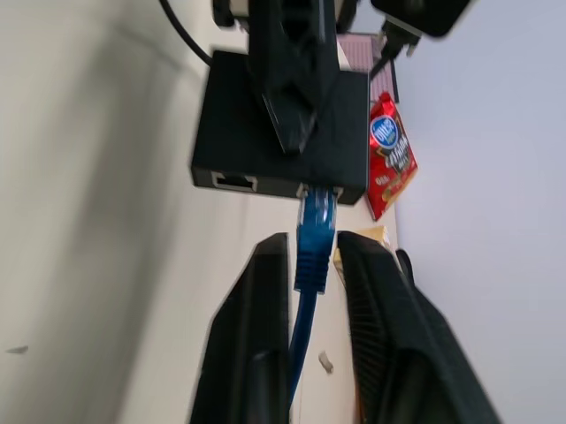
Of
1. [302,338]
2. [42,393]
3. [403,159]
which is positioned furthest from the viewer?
[403,159]

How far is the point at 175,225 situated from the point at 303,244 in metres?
0.13

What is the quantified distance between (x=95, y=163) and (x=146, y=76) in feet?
0.25

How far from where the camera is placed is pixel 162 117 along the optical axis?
22.1 centimetres

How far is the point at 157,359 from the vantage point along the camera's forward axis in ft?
0.58

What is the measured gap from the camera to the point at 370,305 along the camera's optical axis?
0.07 meters

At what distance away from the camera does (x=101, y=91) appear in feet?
0.61

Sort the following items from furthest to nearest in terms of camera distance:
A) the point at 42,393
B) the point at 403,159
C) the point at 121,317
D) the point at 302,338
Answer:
the point at 403,159
the point at 121,317
the point at 42,393
the point at 302,338

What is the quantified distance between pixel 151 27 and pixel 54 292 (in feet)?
0.59

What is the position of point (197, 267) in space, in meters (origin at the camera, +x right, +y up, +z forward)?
(-0.052, -0.034, 0.217)

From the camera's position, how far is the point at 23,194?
141mm

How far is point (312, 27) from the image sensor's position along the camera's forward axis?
104mm

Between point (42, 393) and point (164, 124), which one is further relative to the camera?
point (164, 124)

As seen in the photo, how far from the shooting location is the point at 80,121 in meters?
0.17

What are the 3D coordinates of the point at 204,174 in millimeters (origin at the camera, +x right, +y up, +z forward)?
(-25, 12, 114)

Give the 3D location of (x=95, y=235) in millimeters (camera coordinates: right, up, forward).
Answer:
(-88, -11, 164)

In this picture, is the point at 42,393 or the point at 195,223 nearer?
the point at 42,393

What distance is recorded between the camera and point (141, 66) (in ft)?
0.71

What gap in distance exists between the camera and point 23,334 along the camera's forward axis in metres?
0.13

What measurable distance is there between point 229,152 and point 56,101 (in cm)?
10.9

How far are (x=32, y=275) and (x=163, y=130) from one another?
0.12 meters

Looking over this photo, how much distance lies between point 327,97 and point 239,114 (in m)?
0.03
